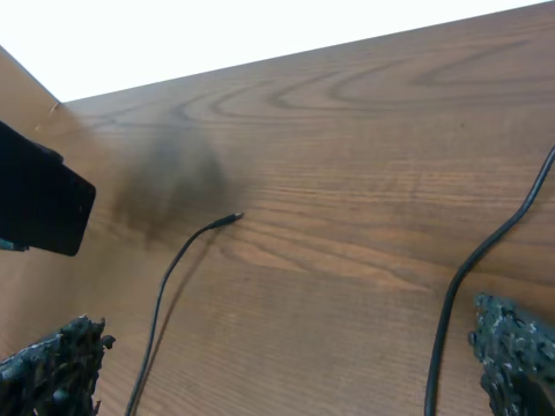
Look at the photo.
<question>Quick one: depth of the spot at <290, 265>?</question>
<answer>Approximately 0.34 meters.</answer>
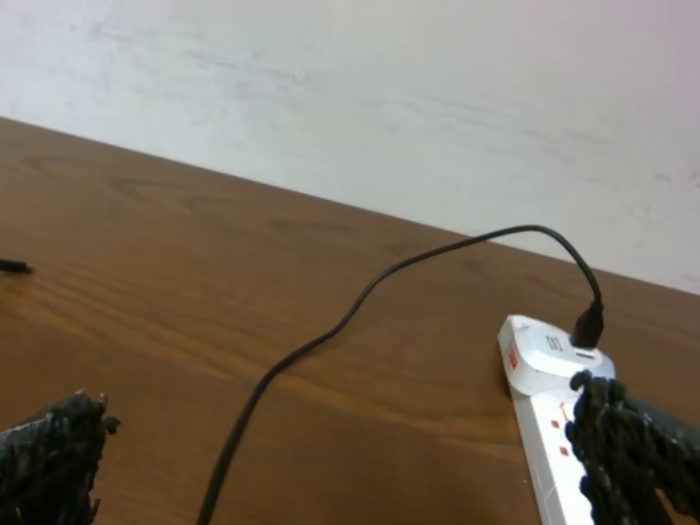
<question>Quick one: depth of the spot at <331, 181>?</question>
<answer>Approximately 0.60 meters.</answer>
